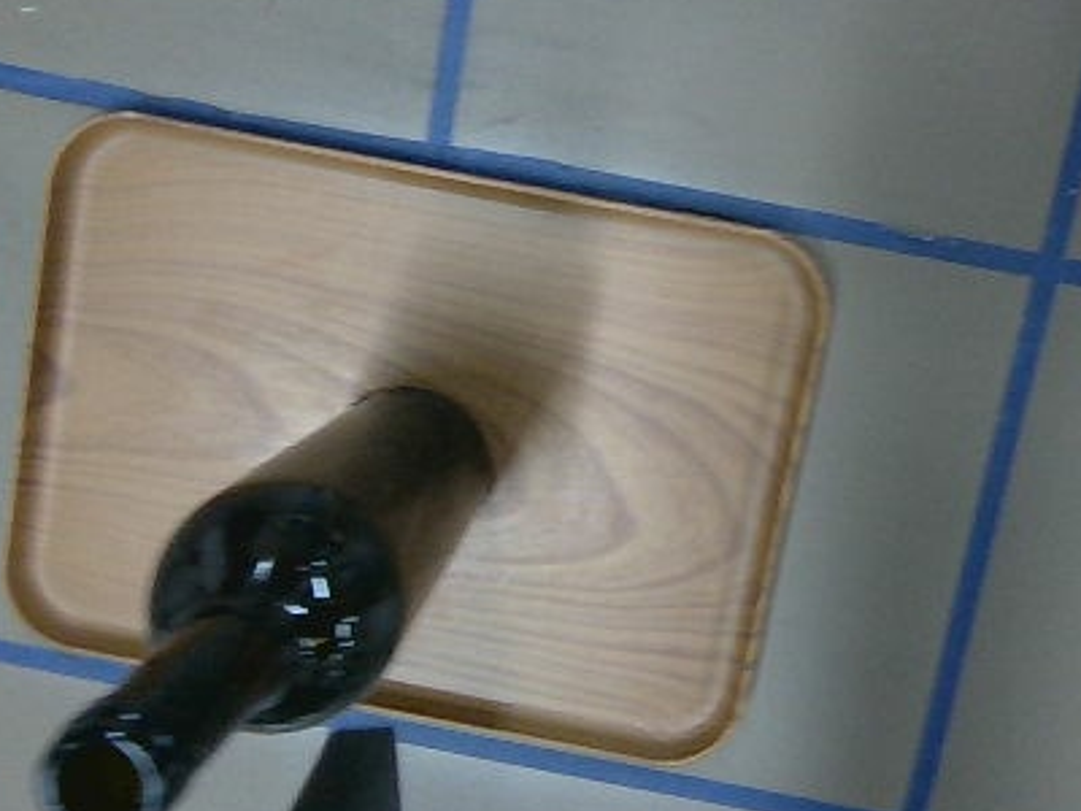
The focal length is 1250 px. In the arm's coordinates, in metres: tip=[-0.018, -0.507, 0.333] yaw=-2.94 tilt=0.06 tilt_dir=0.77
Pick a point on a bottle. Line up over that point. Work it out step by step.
Bottle: pixel (290, 587)
Spot straight below the gripper: (730, 337)
Gap right in the image ≈ -0.119 m
Gap up in the image ≈ -0.038 m
Image right, in the arm's axes = (cos(yaw), sin(yaw)) = (cos(-2.94), sin(-2.94)) = (-0.980, -0.200)
Image up, in the arm's axes = (-sin(yaw), cos(yaw)) = (0.200, -0.980)
Move = gap right × image right + gap up × image up = -0.119 × (-0.980, -0.200) + (-0.038) × (0.200, -0.980) = (0.109, 0.061) m
Target = tip + move = (-0.018, -0.507) + (0.109, 0.061) = (0.091, -0.446) m
Distance to move = √(0.109² + 0.061²) = 0.125 m
Lined up before the move (within 0.02 m)? 0.125 ≥ 0.02, so no
